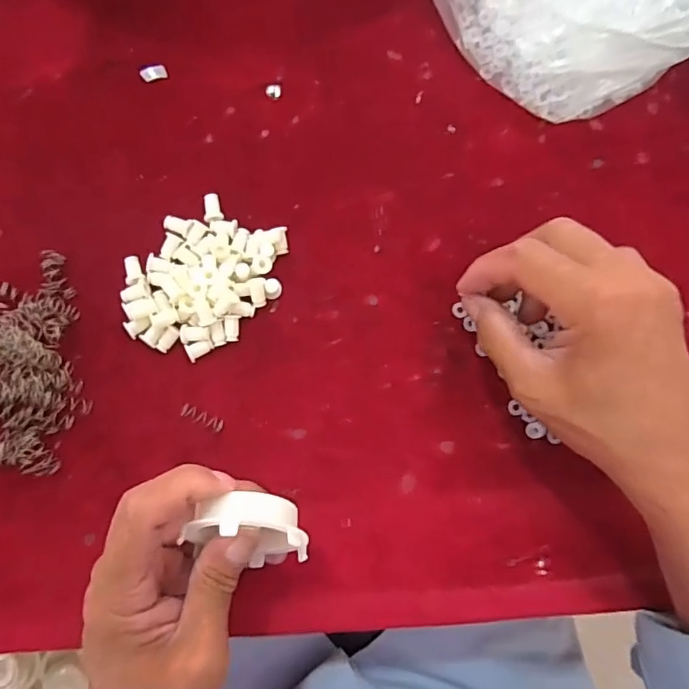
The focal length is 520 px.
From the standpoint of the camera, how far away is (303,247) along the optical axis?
0.317 m

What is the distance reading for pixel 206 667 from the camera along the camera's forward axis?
227 millimetres

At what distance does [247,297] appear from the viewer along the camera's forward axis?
0.302 metres

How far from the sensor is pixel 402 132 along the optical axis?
0.335 metres

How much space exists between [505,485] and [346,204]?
7.61 inches

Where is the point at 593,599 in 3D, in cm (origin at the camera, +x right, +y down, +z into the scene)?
(14.2, 14.7, 32.7)

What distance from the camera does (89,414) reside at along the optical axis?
284 millimetres

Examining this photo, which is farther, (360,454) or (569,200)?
(569,200)

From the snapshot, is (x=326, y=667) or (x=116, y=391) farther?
(x=326, y=667)

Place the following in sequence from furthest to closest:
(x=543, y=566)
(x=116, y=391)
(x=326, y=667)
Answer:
(x=326, y=667) > (x=543, y=566) > (x=116, y=391)

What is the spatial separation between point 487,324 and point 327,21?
223 mm

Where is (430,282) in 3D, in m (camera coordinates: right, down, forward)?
(0.051, -0.039, 0.328)

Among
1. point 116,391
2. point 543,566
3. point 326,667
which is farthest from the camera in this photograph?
point 326,667

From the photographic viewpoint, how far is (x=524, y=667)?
413 millimetres

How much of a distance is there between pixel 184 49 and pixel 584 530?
1.265ft

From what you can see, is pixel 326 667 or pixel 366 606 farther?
pixel 326 667

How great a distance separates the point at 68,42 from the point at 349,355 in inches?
10.43

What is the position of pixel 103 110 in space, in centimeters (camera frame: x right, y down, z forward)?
(-15.2, -14.7, 30.7)

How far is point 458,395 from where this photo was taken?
322 millimetres

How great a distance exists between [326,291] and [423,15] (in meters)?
0.196

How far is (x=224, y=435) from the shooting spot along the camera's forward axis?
0.297 meters

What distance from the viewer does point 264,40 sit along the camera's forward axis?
1.075 feet

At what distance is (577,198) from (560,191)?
0.011m
